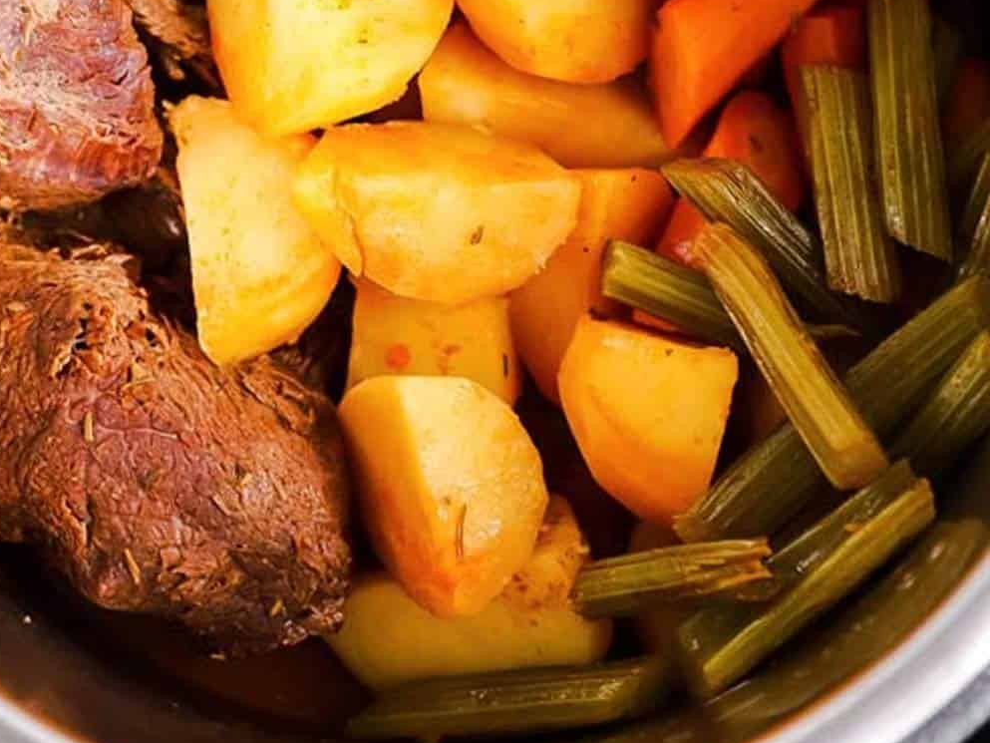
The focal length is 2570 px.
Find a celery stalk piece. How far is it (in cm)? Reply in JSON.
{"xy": [515, 701], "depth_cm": 48.5}
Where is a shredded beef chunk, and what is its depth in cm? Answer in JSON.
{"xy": [123, 441], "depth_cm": 47.5}
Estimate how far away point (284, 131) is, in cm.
49.8
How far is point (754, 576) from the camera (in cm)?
47.2
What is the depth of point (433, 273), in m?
0.495
